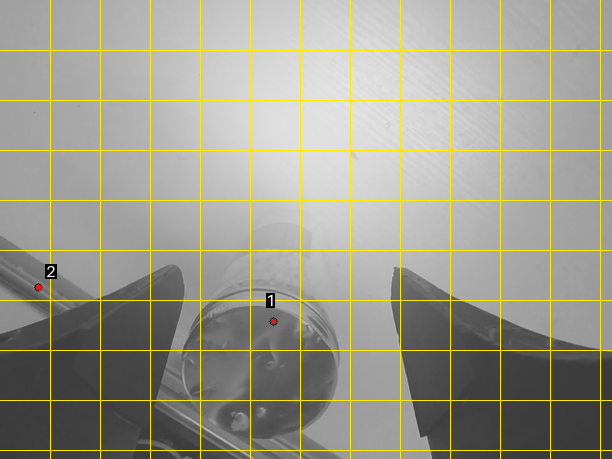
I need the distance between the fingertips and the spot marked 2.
About 9.6 in
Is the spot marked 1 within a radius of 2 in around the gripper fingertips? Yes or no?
Yes
